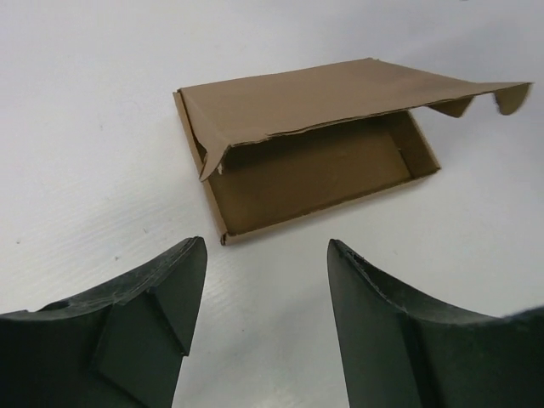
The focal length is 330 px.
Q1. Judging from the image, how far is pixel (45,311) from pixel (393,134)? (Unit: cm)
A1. 33.0 cm

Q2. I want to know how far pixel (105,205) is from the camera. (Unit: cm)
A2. 26.1 cm

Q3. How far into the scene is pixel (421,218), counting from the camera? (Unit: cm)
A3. 31.1 cm

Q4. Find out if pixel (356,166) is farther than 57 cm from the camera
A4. No

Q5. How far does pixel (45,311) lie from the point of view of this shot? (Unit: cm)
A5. 6.7 cm

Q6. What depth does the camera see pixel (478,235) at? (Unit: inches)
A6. 12.4 in

